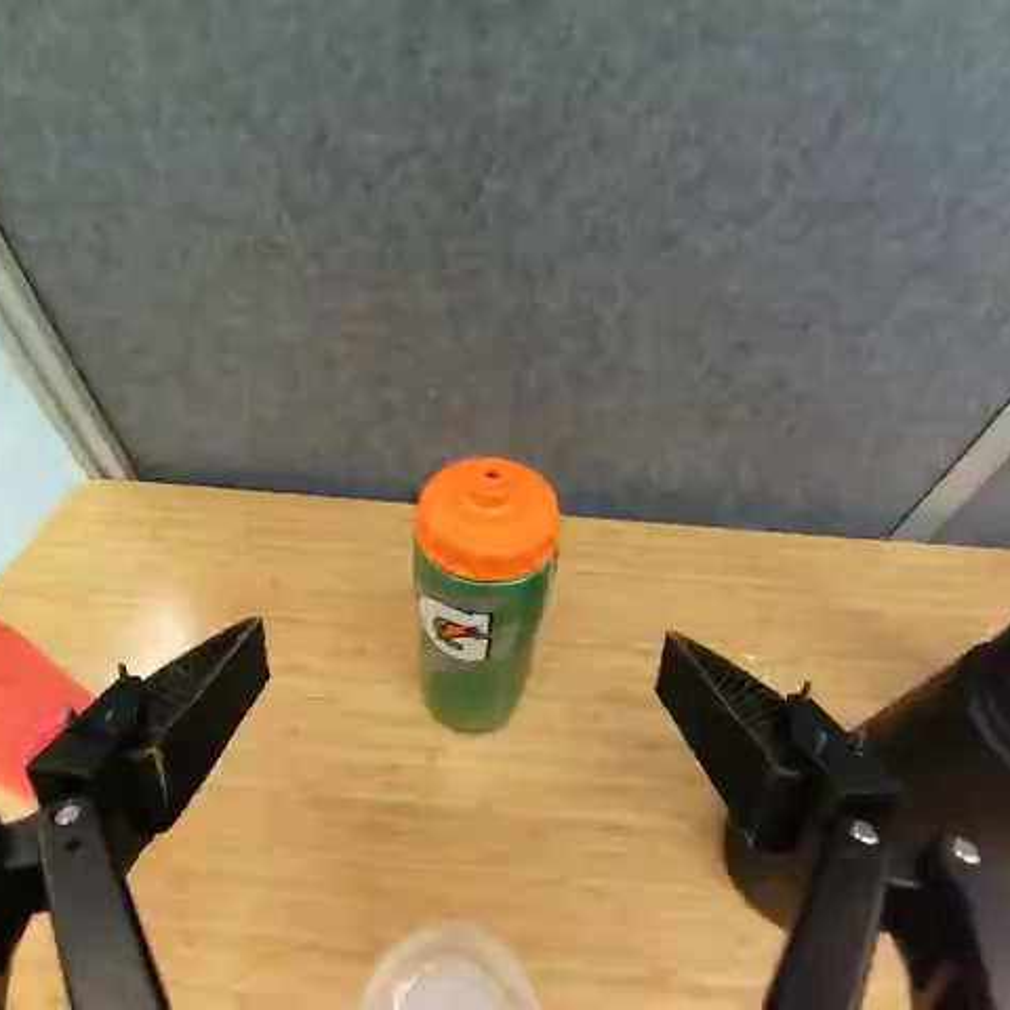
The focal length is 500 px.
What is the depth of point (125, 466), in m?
0.541
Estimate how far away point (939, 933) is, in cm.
9.3
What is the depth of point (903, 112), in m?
0.289
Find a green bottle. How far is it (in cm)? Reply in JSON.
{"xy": [487, 516], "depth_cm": 22.6}
